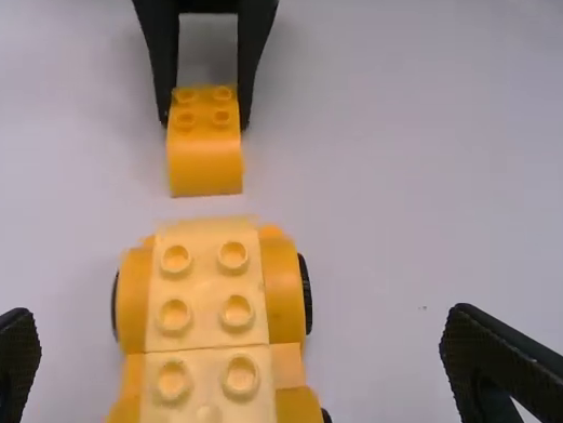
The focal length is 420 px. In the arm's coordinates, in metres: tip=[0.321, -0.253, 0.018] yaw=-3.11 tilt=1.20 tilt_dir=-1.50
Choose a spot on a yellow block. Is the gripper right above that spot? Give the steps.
Yellow block: pixel (204, 146)
Going straight down, the gripper lands at: (247, 353)
Offset right in the picture ≈ -0.018 m
Offset up in the picture ≈ 0.092 m
Picture right, in the arm's axes = (cos(yaw), sin(yaw)) = (cos(-3.11), sin(-3.11)) = (-1.000, -0.032)
Picture up, in the arm's axes = (-sin(yaw), cos(yaw)) = (0.032, -1.000)
Move = offset right · picture right + offset up · picture up = -0.018 · (-1.000, -0.032) + 0.092 · (0.032, -1.000) = (0.021, -0.091) m
Target = tip + move = (0.321, -0.253) + (0.021, -0.091) = (0.342, -0.344) m
Distance to move = √(0.021² + (-0.091)²) = 0.093 m
Lined up (within 0.02 m)? 0.093 ≥ 0.02, so no
